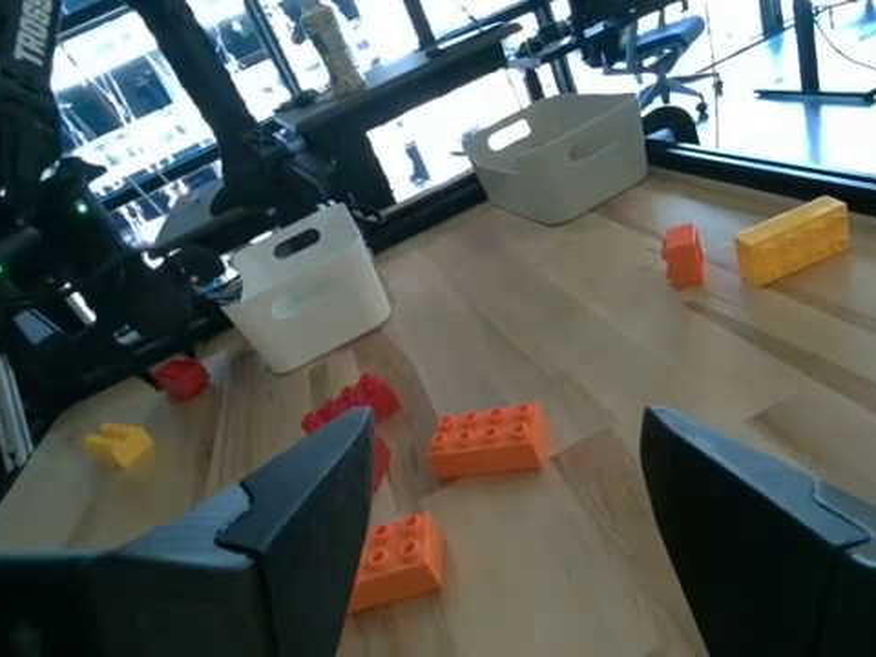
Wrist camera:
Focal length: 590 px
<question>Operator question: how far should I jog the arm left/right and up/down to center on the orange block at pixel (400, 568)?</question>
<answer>3.7 cm left; 14.2 cm down</answer>
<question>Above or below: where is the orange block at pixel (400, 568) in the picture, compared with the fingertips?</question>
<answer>Below</answer>
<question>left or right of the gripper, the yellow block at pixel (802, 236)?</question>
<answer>Right</answer>
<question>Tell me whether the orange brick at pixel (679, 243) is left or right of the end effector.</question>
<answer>Right</answer>
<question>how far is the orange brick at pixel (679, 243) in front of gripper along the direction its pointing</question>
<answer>~30.2 cm</answer>
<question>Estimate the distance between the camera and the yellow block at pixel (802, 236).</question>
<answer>~36.6 cm</answer>
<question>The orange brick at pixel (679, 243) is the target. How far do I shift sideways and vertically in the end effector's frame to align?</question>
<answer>14.1 cm right; 3.0 cm down</answer>
